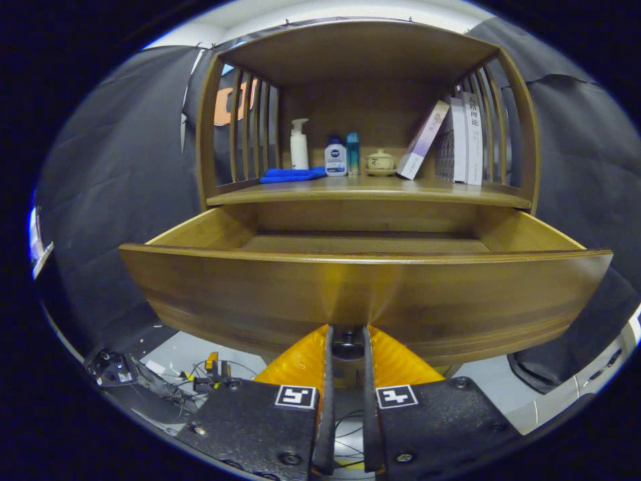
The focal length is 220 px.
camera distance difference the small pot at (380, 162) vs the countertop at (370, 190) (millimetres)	211
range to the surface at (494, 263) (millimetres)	99
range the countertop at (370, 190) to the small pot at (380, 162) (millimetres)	268
